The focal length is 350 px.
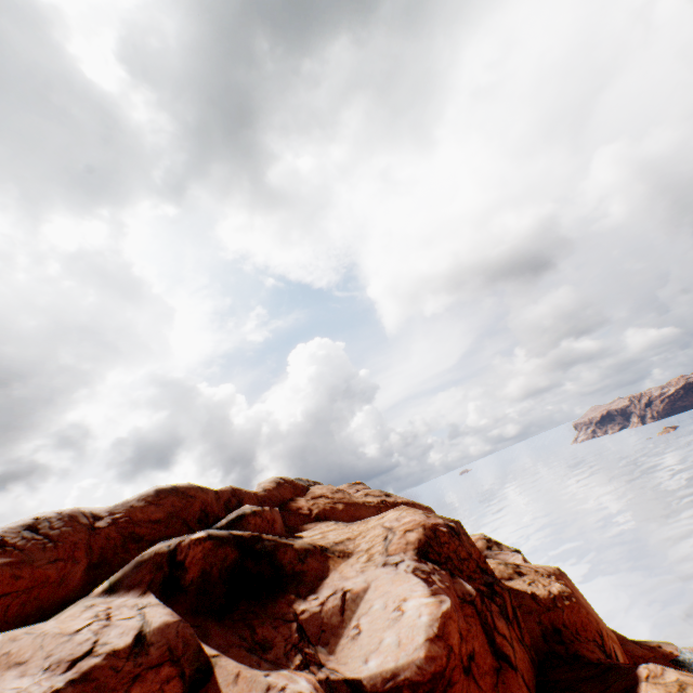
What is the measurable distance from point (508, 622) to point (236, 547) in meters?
14.7

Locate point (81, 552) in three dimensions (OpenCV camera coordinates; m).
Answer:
(-14.70, 11.45, 19.23)

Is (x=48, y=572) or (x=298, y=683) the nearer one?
(x=298, y=683)

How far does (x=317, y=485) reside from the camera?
38.3 m

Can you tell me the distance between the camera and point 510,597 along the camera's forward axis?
19078mm

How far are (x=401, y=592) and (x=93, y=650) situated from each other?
11.9 metres

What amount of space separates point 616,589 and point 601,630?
135 ft

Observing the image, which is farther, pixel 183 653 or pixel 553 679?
pixel 553 679

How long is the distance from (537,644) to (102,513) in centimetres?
2774

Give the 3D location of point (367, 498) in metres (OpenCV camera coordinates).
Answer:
(2.25, 16.18, 36.84)

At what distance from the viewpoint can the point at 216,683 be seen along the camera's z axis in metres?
11.9

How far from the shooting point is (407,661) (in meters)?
12.6

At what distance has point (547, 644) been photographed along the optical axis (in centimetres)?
2052

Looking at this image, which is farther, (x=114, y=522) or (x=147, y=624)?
(x=114, y=522)

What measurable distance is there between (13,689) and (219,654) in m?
6.02

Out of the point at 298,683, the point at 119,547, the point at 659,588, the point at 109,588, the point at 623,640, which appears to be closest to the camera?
the point at 298,683

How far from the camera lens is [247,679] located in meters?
11.8

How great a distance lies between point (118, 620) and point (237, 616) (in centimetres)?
485

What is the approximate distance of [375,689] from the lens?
1247 cm

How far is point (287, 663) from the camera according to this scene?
523 inches

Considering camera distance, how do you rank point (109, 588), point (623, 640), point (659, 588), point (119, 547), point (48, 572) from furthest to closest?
1. point (659, 588)
2. point (623, 640)
3. point (119, 547)
4. point (48, 572)
5. point (109, 588)

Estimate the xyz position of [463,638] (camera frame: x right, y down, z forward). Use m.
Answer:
(4.77, 11.86, 14.08)

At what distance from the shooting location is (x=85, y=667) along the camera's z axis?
1120cm
